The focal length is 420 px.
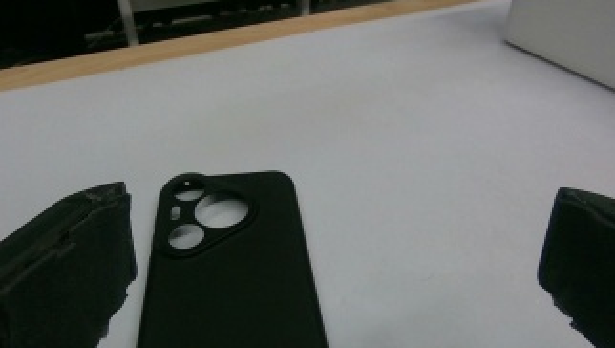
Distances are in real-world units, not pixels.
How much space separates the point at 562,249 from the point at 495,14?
514 millimetres

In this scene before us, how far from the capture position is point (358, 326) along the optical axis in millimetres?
184

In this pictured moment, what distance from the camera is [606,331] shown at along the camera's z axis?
7.5 cm

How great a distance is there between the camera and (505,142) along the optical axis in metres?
0.30

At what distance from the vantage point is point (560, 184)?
0.879ft

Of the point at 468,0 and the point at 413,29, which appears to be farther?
the point at 468,0

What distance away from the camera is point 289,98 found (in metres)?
0.34

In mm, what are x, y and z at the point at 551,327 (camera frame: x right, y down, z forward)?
(111, 70, 188)

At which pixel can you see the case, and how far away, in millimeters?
(232, 291), 184 millimeters

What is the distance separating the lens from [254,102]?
33.3 cm

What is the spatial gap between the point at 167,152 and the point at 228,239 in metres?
0.10

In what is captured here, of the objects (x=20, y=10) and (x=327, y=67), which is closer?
(x=327, y=67)

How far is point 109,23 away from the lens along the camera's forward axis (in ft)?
5.85

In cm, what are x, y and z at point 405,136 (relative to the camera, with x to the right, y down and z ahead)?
(7.1, -2.7, 30.4)

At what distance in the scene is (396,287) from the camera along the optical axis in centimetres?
20.1

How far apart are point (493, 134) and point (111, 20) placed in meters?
1.87

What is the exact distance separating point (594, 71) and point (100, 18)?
188.4 centimetres

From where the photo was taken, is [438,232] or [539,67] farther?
[539,67]
